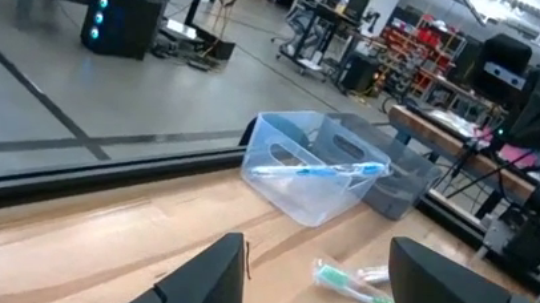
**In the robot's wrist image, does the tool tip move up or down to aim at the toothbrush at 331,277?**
Down

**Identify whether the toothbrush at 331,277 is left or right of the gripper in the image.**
Right

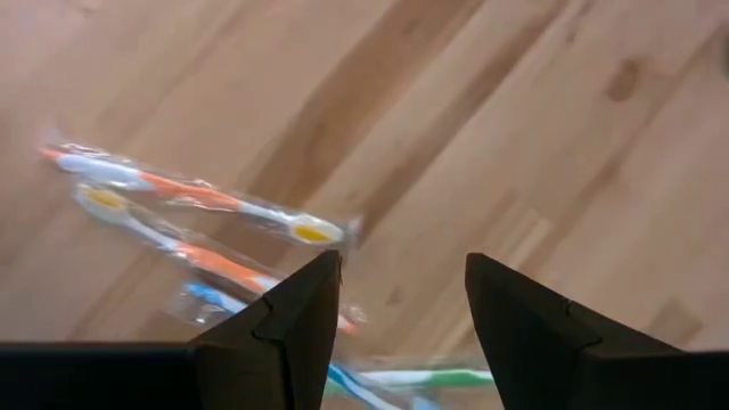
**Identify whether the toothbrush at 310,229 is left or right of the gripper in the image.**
Left

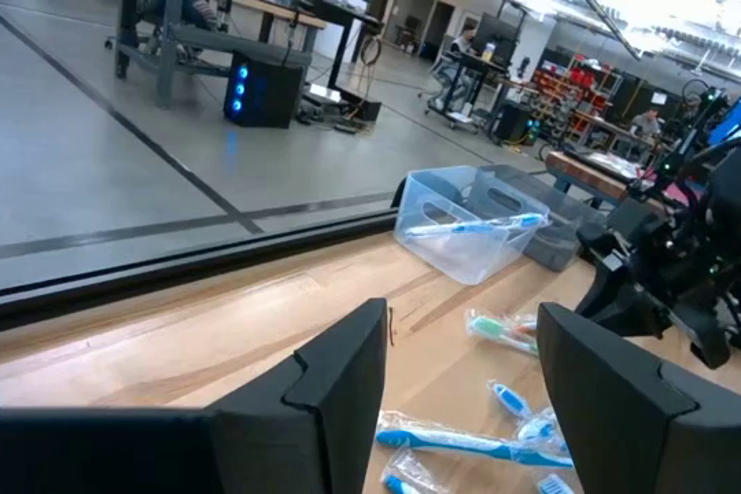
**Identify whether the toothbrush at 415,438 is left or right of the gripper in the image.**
Left

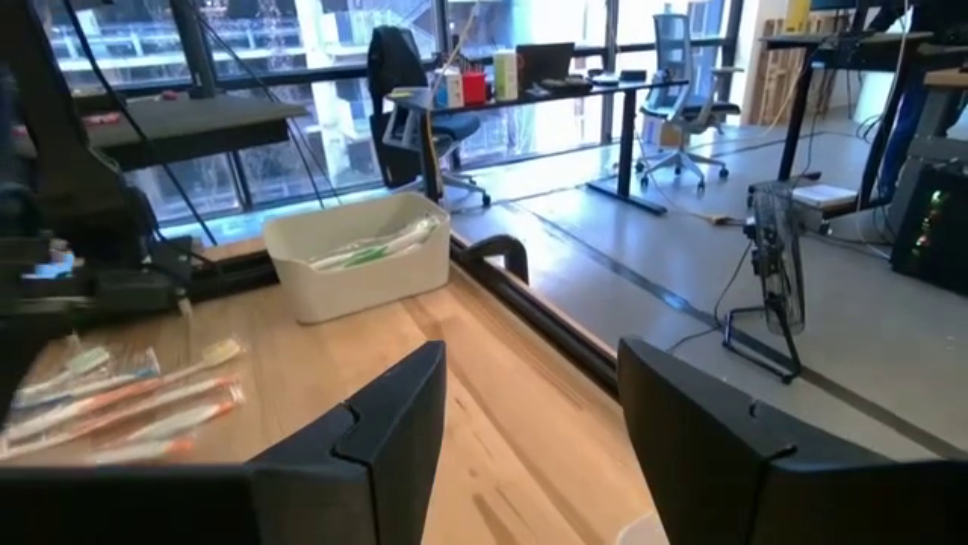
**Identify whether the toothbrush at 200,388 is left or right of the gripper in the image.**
Left

